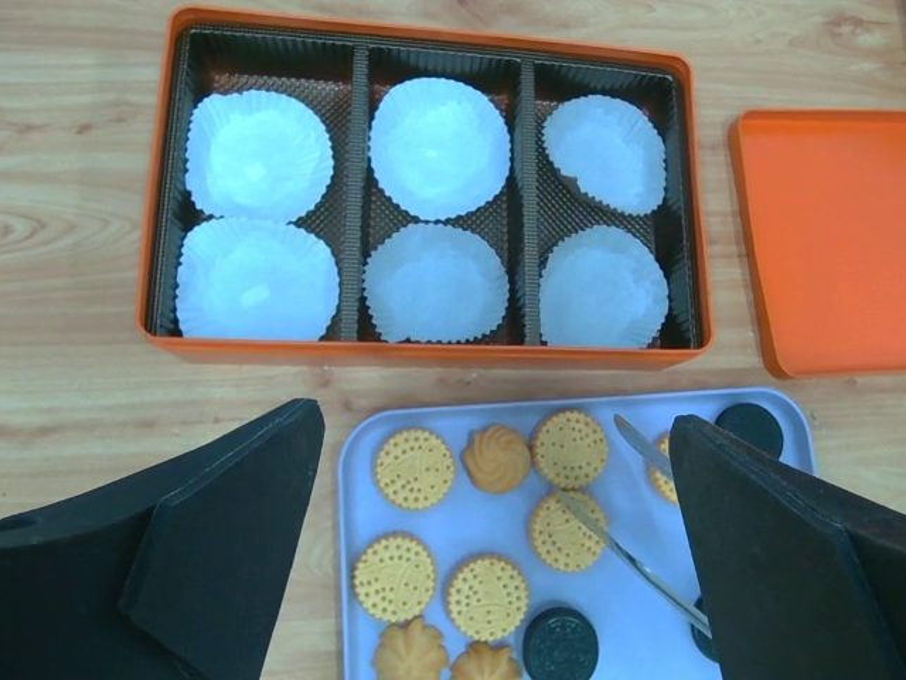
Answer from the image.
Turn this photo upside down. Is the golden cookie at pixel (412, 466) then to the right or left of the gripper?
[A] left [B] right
B
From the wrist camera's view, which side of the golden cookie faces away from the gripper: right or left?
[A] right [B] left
B
